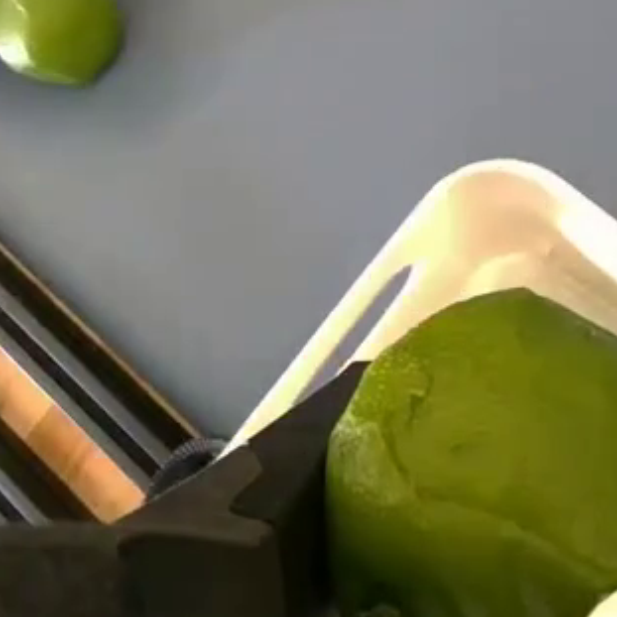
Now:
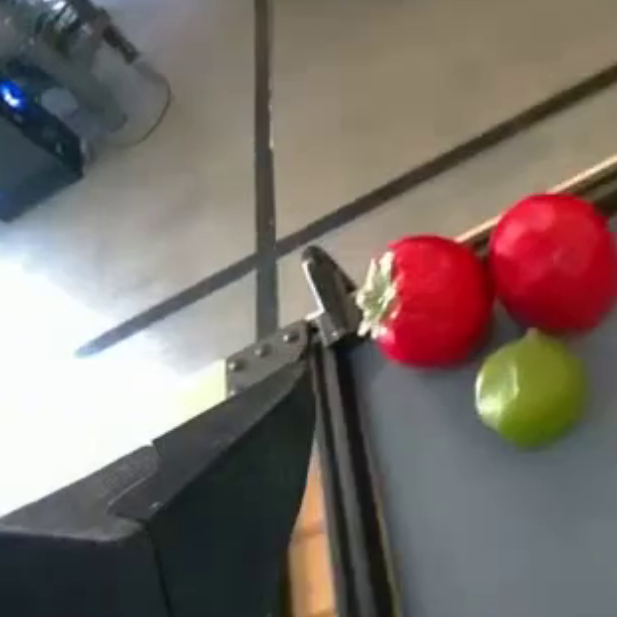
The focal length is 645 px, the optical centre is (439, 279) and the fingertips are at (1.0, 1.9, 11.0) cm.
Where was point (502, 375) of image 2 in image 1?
[1, 4]
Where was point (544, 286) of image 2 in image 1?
out of view
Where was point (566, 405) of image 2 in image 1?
[91, 7]
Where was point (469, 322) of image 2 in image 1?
out of view
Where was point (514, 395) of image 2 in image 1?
[24, 14]
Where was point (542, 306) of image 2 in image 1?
out of view
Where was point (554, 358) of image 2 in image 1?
out of view
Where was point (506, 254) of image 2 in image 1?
out of view
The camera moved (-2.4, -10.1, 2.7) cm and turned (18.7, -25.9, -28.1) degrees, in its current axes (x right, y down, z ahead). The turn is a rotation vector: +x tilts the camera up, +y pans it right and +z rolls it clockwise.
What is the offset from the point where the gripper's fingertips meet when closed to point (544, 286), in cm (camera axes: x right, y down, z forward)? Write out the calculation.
Same point in image 1: out of view, so can't triangulate
Estimated depth ≈ 31.3 cm
Right of the camera = (x - centre x) * depth / focal length = (544 - 439) * 31.3 / 645 = 5.1 cm
Down from the camera = (y - centre y) * depth / focal length = (286 - 279) * 31.3 / 645 = 0.3 cm
From the fingertips = (right, down, depth) - fingertips = (5.1, 0.3, 31.3) - (1.0, 1.9, 11.0) = (4.1, -1.6, 20.3) cm
Would the fingertips close on that exact spot? no
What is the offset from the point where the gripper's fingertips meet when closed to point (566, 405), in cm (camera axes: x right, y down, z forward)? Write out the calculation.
Same point in image 1: (91, 7)
Lens distortion: small
With the camera's turn undone = (91, 7) rotated by (-18.7, 25.9, 28.1) degrees = (508, 197)
Shift in y = 197 - 405 = -208 px
Pixels from centre = 197 - 279 = -82 px
Depth = (focal length * move down - pixels from centre * move ahead) / shift = (645 * (-10.1) - (-82) * 2.7) / (-208) = (-6514.5 - (-221.4)) / (-208) = -6293.1 / (-208) = 30.3 cm
Right of the camera = (x - centre x) * depth / focal length = (566 - 439) * 30.3 / 645 = 6.0 cm
Down from the camera = (y - centre y) * depth / focal length = (405 - 279) * 30.3 / 645 = 5.9 cm
From the fingertips = (right, down, depth) - fingertips = (6.0, 5.9, 30.3) - (1.0, 1.9, 11.0) = (5.0, 4.0, 19.3) cm
Would the fingertips close on that exact spot? no
